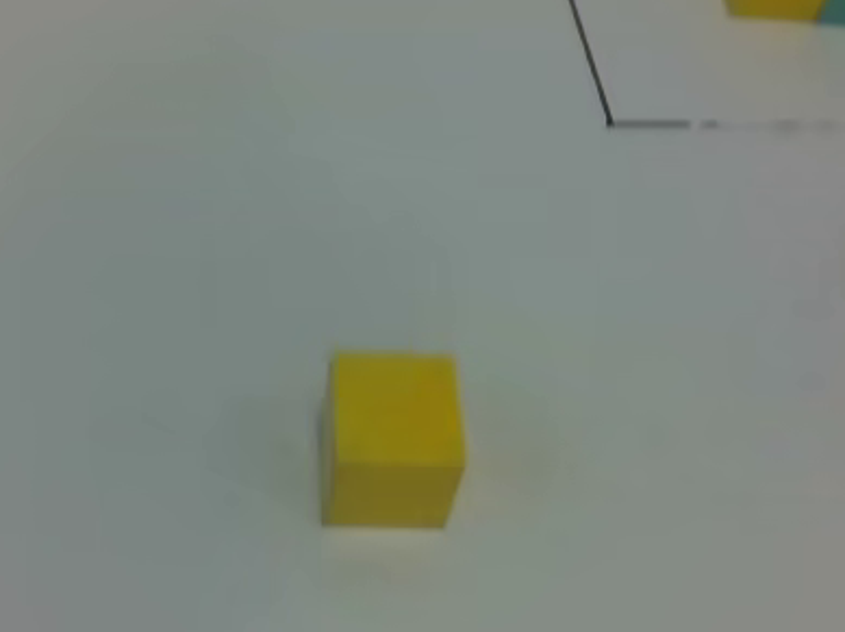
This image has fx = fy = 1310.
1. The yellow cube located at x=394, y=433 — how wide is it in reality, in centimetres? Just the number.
4.0
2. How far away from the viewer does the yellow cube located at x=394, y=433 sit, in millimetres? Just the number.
375
